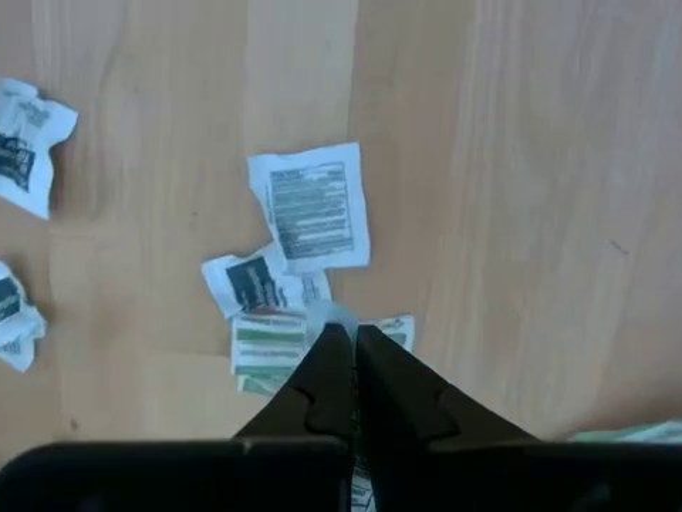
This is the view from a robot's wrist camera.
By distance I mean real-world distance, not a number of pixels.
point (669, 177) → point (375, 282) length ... 137 millimeters
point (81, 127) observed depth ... 198 millimeters
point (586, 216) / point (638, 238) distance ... 27 millimeters
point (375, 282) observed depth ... 220 millimeters
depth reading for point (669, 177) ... 213 millimeters
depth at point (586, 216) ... 216 millimeters
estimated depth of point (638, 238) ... 219 millimeters
